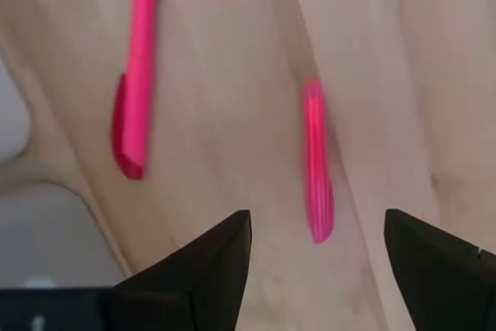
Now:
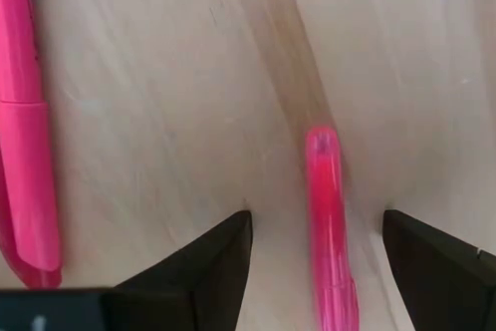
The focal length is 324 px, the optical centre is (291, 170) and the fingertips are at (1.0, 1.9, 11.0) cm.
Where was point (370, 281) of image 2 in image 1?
[341, 185]
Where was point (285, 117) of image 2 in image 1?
[292, 77]
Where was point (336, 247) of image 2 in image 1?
[321, 159]
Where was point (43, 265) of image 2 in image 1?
[136, 160]
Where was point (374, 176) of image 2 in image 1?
[344, 118]
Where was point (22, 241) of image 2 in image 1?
[129, 142]
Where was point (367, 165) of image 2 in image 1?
[339, 110]
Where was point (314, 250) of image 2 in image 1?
[306, 159]
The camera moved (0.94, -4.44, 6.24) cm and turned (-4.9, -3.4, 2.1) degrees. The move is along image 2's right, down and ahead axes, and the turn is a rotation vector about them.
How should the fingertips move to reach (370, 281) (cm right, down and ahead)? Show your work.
Match in image 1: (341, 185)
Lens distortion: small
With the camera's turn undone = (341, 185) rotated by (4.9, 3.4, -2.1) degrees = (361, 155)
Disparity in y = 155 - 281 = -126 px
Pixels from centre = 155 - 170 = -15 px
Depth = (focal length * move down - pixels from centre * move ahead) / disparity = (324 * (-4.44) - (-15) * 6.24) / (-126) = (-1438.56 - (-93.6)) / (-126) = -1344.96 / (-126) = 10.7 cm
Right of the camera = (x - centre x) * depth / focal length = (370 - 291) * 10.7 / 324 = 2.6 cm
Down from the camera = (y - centre y) * depth / focal length = (281 - 170) * 10.7 / 324 = 3.7 cm
From the fingertips = (right, down, depth) - fingertips = (2.6, 3.7, 10.7) - (1.0, 1.9, 11.0) = (1.6, 1.8, -0.3) cm
Between the fingers? maybe
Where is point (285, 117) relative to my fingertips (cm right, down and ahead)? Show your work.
Match in image 1: (292, 77)
Lens distortion: small
With the camera's turn undone = (292, 77) rotated by (4.9, 3.4, -2.1) degrees = (308, 46)
Disparity in y = 46 - 117 = -71 px
Pixels from centre = 46 - 170 = -124 px
Depth = (focal length * move down - pixels from centre * move ahead) / disparity = (324 * (-4.44) - (-124) * 6.24) / (-71) = (-1438.56 - (-773.76)) / (-71) = -664.8 / (-71) = 9.4 cm
Right of the camera = (x - centre x) * depth / focal length = (285 - 291) * 9.4 / 324 = -0.2 cm
Down from the camera = (y - centre y) * depth / focal length = (117 - 170) * 9.4 / 324 = -1.5 cm
From the fingertips = (right, down, depth) - fingertips = (-0.2, -1.5, 9.4) - (1.0, 1.9, 11.0) = (-1.2, -3.4, -1.6) cm
Between the fingers? no
